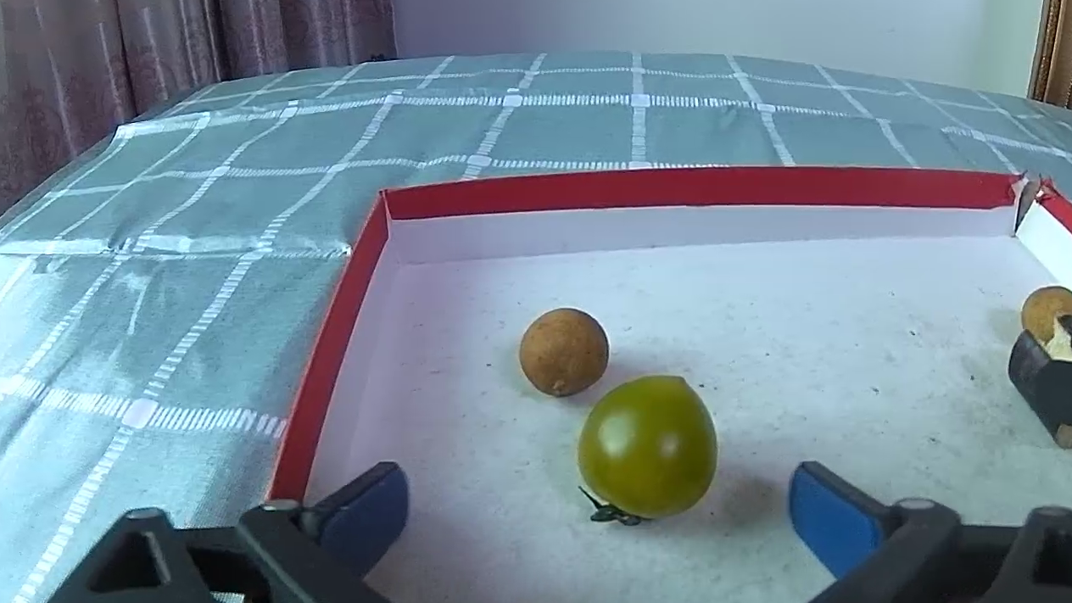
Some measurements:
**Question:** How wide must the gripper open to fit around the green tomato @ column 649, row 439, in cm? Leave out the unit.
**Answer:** 3.3

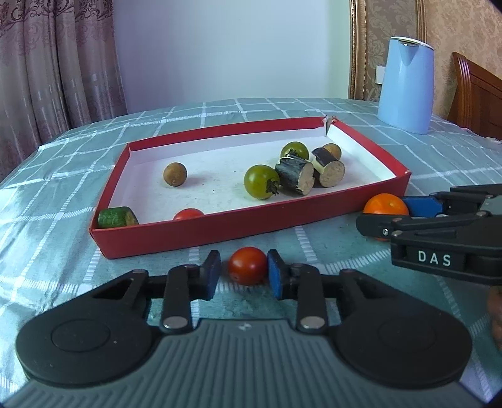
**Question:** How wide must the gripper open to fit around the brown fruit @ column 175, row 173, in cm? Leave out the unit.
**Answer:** 2.6

